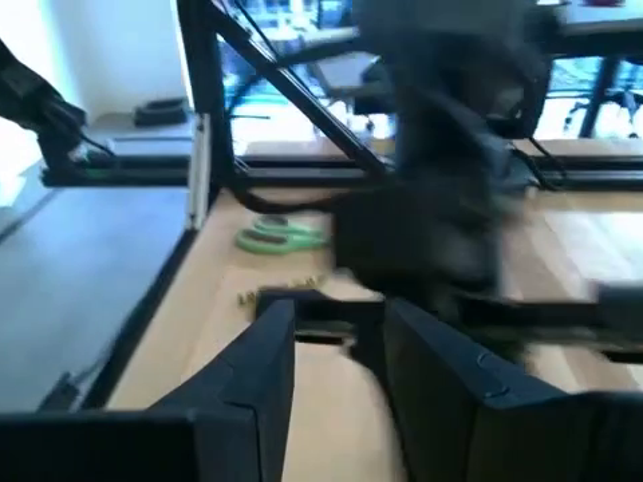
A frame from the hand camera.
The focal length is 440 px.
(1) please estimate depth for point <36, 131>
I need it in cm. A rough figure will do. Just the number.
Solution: 57
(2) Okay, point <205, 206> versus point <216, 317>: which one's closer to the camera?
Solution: point <216, 317>
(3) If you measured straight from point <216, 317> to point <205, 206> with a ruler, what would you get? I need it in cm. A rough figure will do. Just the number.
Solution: 19
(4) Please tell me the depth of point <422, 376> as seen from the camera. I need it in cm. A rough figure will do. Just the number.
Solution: 8
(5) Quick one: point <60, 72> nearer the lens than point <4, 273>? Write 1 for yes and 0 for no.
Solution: 0
